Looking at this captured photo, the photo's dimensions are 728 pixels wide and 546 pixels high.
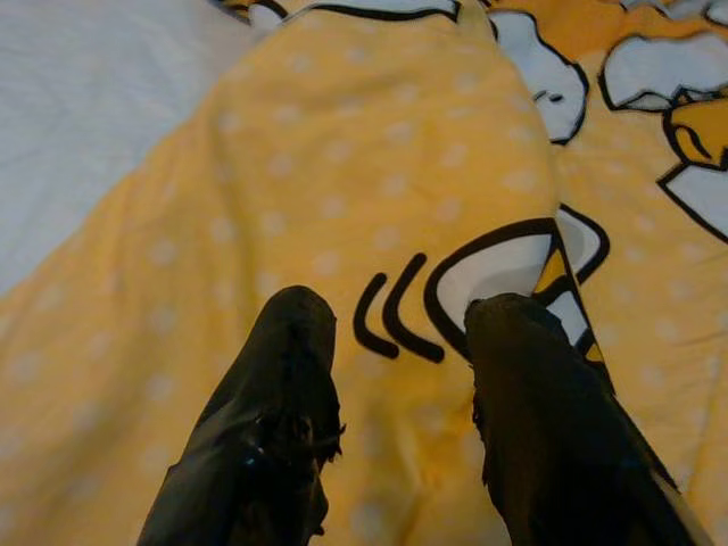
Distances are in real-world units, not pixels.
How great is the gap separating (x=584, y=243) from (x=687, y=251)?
0.179ft

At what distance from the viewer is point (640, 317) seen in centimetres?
21.5

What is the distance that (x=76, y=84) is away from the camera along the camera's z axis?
1.073ft

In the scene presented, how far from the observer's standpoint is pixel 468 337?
10.5cm

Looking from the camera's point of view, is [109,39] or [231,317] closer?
[231,317]

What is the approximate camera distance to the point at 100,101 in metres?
0.317

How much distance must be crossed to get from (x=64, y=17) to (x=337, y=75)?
29.4cm

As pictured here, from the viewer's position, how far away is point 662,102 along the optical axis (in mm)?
306

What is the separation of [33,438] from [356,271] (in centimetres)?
13.4

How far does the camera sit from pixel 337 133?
8.54 inches

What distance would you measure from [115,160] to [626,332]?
0.297 metres

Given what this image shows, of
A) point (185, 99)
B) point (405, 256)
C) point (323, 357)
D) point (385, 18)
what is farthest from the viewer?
point (185, 99)

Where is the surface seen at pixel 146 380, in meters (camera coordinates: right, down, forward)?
(-0.084, 0.042, 0.179)

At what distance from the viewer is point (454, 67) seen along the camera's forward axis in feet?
0.764

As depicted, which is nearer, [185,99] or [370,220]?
[370,220]

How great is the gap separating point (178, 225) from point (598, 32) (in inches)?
13.82

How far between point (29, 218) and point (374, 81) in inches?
7.99

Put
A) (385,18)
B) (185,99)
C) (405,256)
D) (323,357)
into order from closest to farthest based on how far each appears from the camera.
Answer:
(323,357), (405,256), (385,18), (185,99)

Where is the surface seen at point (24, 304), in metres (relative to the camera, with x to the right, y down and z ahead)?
(-0.140, 0.013, 0.192)

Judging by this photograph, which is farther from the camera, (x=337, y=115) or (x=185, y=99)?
(x=185, y=99)

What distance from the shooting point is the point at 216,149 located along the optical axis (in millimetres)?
214

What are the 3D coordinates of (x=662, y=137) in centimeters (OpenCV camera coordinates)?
(18.7, -8.4, 28.8)

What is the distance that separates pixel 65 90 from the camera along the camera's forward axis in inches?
12.69
